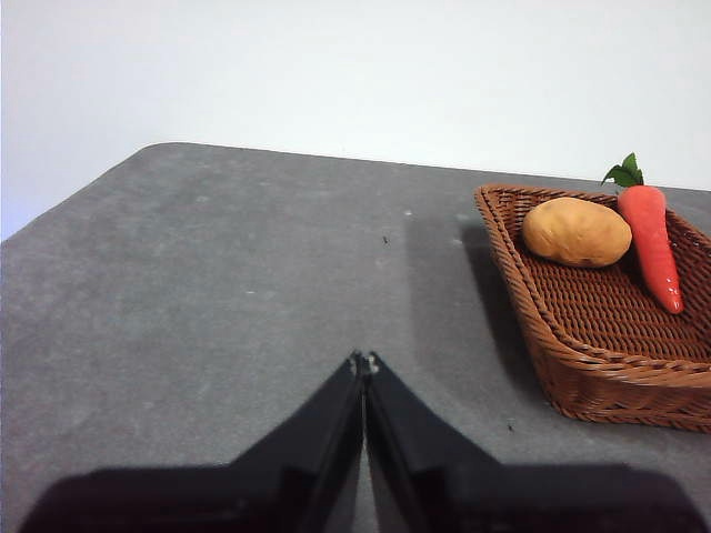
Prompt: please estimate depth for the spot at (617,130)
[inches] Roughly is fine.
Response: 29 in.

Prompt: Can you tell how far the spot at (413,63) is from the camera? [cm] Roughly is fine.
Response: The camera is 69 cm from the spot at (413,63).

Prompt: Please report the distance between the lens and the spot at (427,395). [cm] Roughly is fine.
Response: I'd say 32 cm.

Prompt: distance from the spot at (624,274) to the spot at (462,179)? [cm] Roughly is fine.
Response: They're about 31 cm apart.

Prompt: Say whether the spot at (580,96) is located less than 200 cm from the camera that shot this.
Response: Yes.

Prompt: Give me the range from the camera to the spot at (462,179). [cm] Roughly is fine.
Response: I'd say 72 cm.

